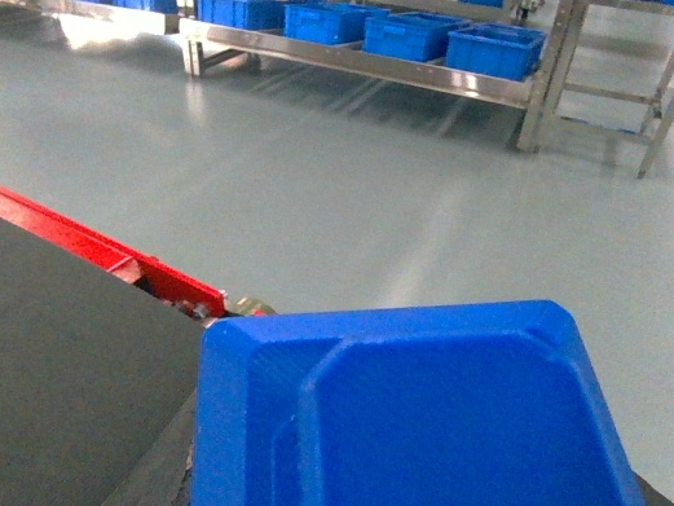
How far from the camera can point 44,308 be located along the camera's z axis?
1.374 ft

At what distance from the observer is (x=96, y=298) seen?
43.3cm

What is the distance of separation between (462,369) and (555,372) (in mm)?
11

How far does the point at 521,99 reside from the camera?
2.308 m

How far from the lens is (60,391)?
0.355 meters

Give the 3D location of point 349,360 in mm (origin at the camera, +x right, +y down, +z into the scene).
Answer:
(1, 13, 62)

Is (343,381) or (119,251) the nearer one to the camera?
(343,381)

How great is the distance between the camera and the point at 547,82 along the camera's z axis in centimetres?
236.2

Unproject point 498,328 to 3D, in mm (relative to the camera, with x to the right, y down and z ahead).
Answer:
(20, 9, 66)

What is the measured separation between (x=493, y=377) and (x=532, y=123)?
264.9 cm

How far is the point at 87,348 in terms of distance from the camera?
0.388 m

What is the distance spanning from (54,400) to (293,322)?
346 millimetres

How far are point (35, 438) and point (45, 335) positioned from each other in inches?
3.72

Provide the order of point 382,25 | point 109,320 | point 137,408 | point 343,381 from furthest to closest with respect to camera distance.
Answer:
point 382,25 > point 109,320 > point 137,408 > point 343,381

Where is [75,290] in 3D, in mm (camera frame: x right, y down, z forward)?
(-224, 32, 439)

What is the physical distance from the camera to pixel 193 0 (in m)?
2.829

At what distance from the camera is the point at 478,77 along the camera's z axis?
2.339 m

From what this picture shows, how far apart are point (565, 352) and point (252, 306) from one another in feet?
1.403

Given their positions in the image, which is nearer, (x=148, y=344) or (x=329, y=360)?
(x=329, y=360)

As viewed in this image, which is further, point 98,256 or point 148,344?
point 98,256

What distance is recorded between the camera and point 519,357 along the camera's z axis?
0.064 meters

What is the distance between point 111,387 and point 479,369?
14.00 inches

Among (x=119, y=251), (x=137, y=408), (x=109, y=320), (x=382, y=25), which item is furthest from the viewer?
(x=382, y=25)
